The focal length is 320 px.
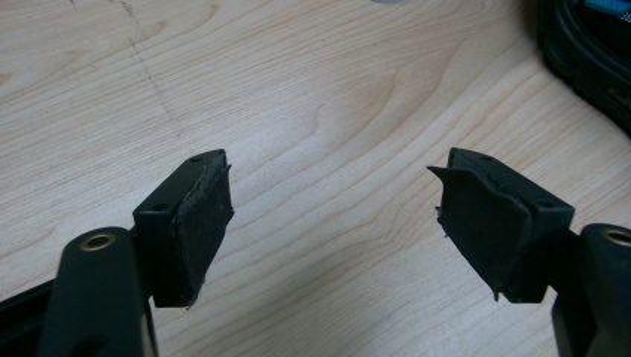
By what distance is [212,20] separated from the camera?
0.194 metres

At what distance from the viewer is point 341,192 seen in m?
0.156

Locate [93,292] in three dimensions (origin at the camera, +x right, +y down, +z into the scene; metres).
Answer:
(-0.039, 0.020, 0.057)

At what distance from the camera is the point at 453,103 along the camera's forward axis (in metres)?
0.183

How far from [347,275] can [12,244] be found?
0.466ft

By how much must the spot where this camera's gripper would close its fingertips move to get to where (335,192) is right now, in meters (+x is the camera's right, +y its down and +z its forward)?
(0.005, 0.011, 0.048)

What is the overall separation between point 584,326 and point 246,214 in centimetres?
12.1

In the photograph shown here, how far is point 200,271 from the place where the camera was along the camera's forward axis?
0.271ft

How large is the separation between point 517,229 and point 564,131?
14.8 centimetres

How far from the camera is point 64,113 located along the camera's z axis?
16.2 centimetres

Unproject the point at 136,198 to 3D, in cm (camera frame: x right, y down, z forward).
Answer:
(-8.2, 0.9, 14.7)

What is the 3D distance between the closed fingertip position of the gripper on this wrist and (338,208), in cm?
4.9

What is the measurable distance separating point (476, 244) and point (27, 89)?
217mm

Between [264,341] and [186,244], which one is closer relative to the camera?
[186,244]

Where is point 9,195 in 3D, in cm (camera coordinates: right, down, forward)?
(-13.7, 0.7, 14.3)

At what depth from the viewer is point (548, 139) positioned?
0.585 ft

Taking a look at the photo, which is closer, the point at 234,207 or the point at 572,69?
the point at 234,207

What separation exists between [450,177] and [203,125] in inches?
4.79

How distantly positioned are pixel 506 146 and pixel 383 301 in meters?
0.109

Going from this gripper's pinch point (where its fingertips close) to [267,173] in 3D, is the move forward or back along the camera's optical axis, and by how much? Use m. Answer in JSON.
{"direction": "forward", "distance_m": 0.049}

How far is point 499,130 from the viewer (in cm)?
17.8

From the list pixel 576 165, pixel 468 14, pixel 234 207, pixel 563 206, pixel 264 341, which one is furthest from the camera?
pixel 468 14

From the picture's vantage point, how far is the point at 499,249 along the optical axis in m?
0.080

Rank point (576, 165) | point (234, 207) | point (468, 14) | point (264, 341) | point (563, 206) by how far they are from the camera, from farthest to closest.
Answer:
point (468, 14)
point (576, 165)
point (234, 207)
point (264, 341)
point (563, 206)

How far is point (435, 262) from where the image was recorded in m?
0.146

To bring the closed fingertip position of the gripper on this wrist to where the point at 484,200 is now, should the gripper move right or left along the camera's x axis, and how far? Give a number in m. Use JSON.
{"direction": "right", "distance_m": 0.040}
